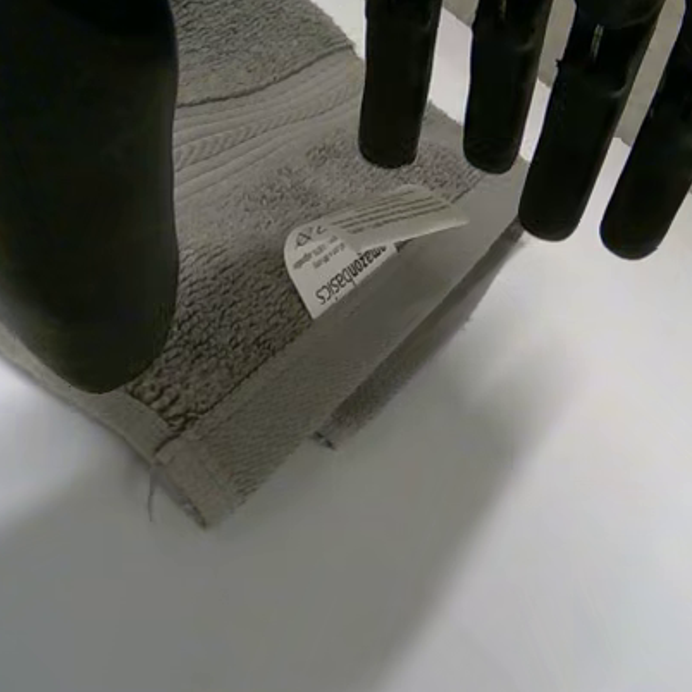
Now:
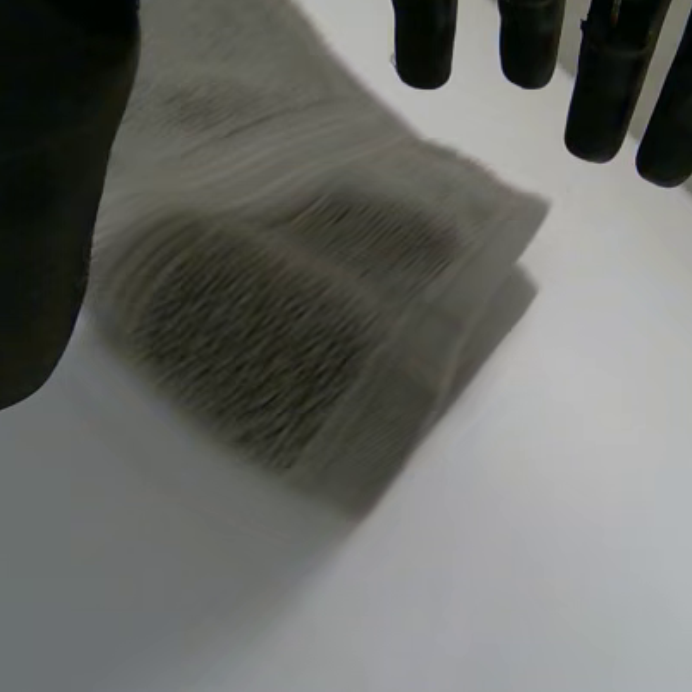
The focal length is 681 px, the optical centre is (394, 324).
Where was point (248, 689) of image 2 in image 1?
out of view
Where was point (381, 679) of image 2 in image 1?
out of view
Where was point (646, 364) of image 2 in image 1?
out of view
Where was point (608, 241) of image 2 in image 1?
out of view
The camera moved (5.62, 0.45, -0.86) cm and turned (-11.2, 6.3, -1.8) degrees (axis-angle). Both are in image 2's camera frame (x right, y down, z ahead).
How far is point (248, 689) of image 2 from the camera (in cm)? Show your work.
Match in image 1: out of view, so can't triangulate
Estimated depth ≈ 14.7 cm
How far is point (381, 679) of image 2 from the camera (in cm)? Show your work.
Match in image 1: out of view, so can't triangulate
Estimated depth ≈ 16.5 cm
